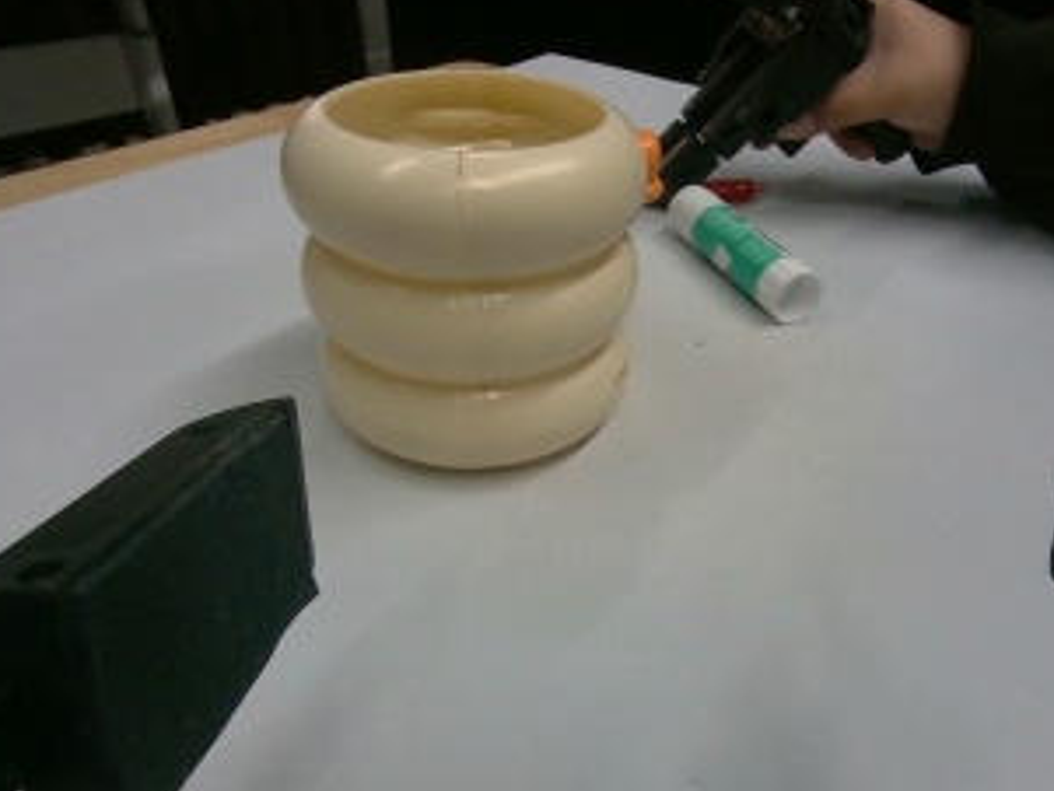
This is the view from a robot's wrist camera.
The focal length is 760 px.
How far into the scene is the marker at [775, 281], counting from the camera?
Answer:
Looks like 32 centimetres.
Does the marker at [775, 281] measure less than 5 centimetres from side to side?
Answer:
Yep.
